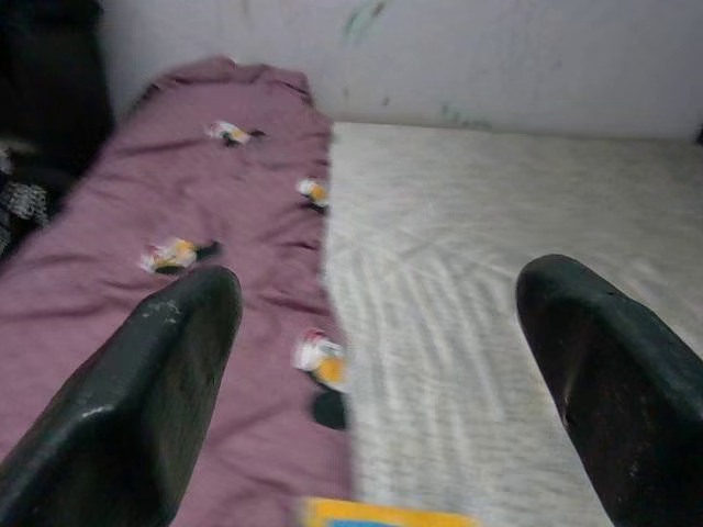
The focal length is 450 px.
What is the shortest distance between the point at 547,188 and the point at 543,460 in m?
0.73

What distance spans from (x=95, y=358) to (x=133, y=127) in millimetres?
1070

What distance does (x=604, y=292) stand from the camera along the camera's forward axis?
79 millimetres

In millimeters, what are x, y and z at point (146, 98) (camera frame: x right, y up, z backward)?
(-523, 416, -1125)

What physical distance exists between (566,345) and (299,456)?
38.6 centimetres

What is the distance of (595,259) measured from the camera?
0.80 metres

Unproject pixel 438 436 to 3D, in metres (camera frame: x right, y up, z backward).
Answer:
(0.091, -0.187, -0.481)

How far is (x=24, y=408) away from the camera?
1.449 feet

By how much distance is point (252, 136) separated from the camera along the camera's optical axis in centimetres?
104.3

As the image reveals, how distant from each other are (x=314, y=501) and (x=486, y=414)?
8.98 inches

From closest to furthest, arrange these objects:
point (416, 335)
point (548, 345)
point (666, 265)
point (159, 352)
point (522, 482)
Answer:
point (159, 352), point (548, 345), point (522, 482), point (416, 335), point (666, 265)

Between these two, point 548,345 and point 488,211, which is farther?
point 488,211

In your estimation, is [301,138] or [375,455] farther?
[301,138]

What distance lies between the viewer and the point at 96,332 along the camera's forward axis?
1.754 ft

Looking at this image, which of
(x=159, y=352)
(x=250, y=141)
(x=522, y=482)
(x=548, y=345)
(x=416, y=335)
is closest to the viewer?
(x=159, y=352)

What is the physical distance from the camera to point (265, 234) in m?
0.73

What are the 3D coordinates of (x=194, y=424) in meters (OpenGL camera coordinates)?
(-0.028, -0.028, -0.078)

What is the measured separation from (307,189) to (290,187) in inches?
1.30

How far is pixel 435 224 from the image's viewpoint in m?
0.85

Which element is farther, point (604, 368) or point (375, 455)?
point (375, 455)

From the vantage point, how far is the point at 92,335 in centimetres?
53.0

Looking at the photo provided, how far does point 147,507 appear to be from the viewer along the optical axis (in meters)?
0.07

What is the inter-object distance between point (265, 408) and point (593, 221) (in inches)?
30.86
